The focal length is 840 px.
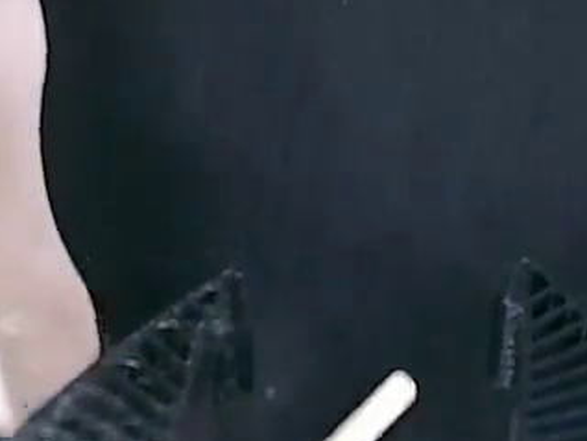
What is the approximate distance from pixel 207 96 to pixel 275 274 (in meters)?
0.04

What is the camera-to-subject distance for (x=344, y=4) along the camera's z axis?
0.587 ft

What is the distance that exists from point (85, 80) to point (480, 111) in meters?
0.08

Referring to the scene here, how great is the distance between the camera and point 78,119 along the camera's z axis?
0.18 meters

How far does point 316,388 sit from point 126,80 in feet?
0.25

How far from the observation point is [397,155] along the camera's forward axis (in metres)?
0.18

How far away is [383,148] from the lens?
6.99 inches

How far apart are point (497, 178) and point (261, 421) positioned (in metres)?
0.07

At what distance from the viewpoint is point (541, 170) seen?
0.583 ft

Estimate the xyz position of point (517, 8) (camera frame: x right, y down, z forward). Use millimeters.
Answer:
(49, -46, 180)

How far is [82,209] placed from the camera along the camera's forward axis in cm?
17.6

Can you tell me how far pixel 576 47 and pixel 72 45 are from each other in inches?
4.25

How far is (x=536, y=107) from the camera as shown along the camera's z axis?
0.586 feet

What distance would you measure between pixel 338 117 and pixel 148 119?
0.04 metres

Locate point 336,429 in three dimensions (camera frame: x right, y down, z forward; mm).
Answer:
(9, 43, 174)

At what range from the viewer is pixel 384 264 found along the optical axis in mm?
176

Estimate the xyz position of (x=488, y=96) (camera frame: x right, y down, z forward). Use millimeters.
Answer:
(42, -27, 178)

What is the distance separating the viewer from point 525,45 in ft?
0.59
